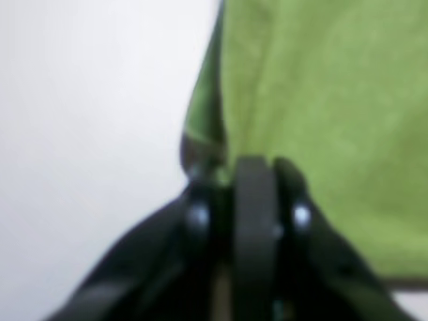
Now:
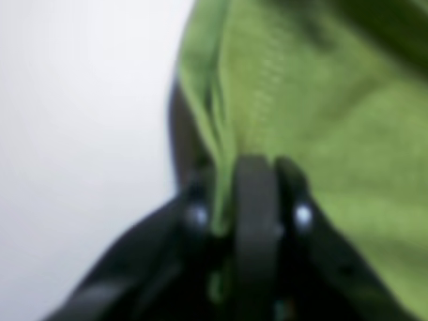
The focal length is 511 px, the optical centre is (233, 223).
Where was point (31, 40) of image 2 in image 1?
[71, 124]
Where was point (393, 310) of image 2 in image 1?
on the gripper
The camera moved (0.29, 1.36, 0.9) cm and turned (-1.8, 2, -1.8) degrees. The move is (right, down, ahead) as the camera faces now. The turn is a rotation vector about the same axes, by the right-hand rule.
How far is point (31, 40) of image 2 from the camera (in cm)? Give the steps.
Match in image 1: (71, 124)
Lens distortion: small
Without the rotation = (71, 124) rotated by (1.8, -2, 1.8) degrees = (53, 101)
Parallax in y = 101 − 40 = 61 px
Pixels from centre = 101 − 223 = -122 px
Depth = (focal length × move down − pixels from centre × move ahead) ÷ parallax = (511 × 1.36 − (-122) × 0.9) ÷ 61 = (694.96 − (-109.8)) ÷ 61 = 804.76 ÷ 61 = 13.2 cm
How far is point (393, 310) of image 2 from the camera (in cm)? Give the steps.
Match in image 1: it moves with the camera, so can't triangulate
Depth ≈ 7.8 cm
